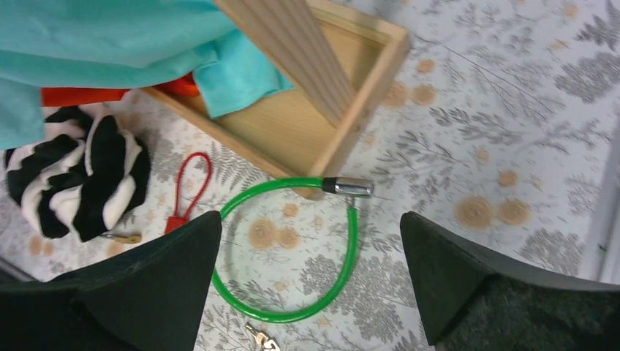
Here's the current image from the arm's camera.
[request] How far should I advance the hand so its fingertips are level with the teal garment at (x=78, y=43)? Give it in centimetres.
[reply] Around 22.2 centimetres.
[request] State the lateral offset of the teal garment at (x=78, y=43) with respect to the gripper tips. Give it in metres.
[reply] 0.234 metres to the left.
